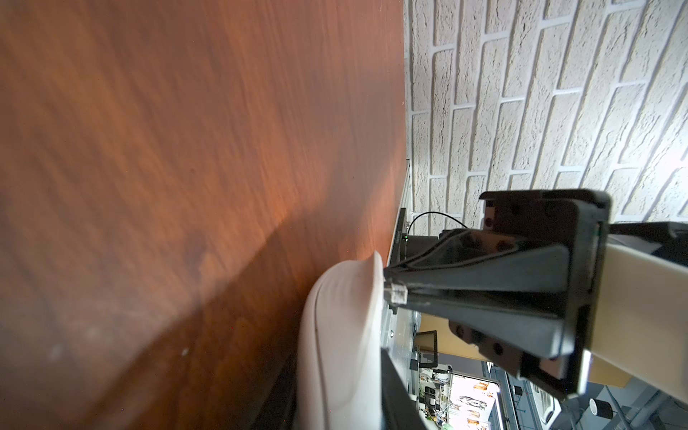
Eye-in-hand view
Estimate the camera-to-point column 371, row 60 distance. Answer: 20.8 centimetres
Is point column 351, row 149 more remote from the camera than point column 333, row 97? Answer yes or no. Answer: yes
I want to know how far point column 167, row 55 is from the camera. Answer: 4.8 centimetres
